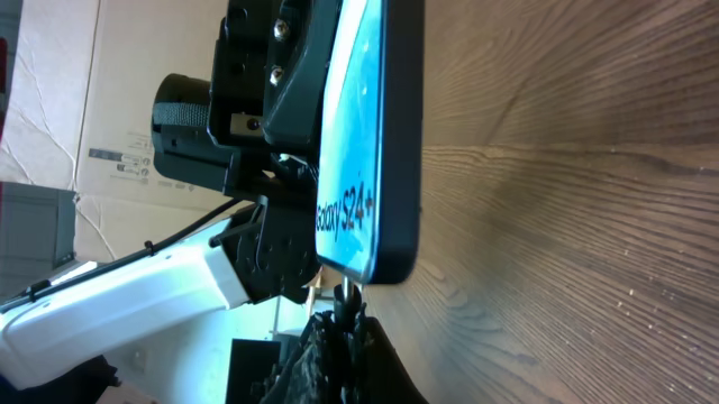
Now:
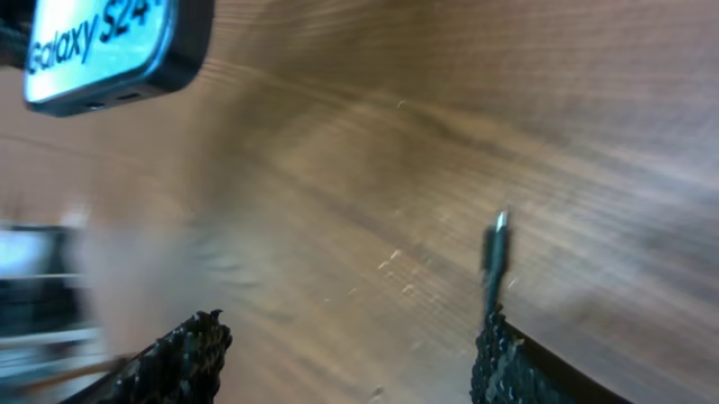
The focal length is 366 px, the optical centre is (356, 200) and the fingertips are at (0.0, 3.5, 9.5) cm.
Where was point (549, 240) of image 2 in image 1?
out of view
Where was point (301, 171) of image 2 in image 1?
[533, 226]
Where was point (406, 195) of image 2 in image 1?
[633, 235]
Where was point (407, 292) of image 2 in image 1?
[650, 331]
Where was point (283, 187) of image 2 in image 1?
[519, 242]
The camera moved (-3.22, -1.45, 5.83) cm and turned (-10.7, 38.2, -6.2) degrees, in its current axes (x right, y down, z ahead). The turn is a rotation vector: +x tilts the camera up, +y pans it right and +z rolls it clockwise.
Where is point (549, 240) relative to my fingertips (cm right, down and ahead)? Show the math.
In image 1: out of view, so can't triangulate
Depth ≈ 15.4 cm
Right of the camera = (x - centre x) * depth / focal length = (549 - 356) * 15.4 / 366 = 8.1 cm
Down from the camera = (y - centre y) * depth / focal length = (240 - 200) * 15.4 / 366 = 1.7 cm
Offset = (right, down, depth) - fingertips = (8.1, 1.7, 15.4) - (0.0, 3.5, 9.5) = (8.1, -1.8, 5.9) cm
Between the fingers? no
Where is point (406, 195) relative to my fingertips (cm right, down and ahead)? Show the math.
In image 1: (633, 235)
Lens distortion: small
Without the rotation = (633, 235) rotated by (10.7, -38.2, 6.2) degrees = (348, 176)
Disparity in x = 348 - 406 = -58 px
Pixels from centre = 348 - 356 = -8 px
Depth = (focal length * move right - pixels from centre * move ahead) / disparity = (366 * (-3.22) - (-8) * 5.83) / (-58) = (-1178.52 - (-46.64)) / (-58) = -1131.88 / (-58) = 19.5 cm
Right of the camera = (x - centre x) * depth / focal length = (406 - 356) * 19.5 / 366 = 2.7 cm
Down from the camera = (y - centre y) * depth / focal length = (195 - 200) * 19.5 / 366 = -0.3 cm
Offset = (right, down, depth) - fingertips = (2.7, -0.3, 19.5) - (0.0, 3.5, 9.5) = (2.7, -3.8, 10.0) cm
Between the fingers? no
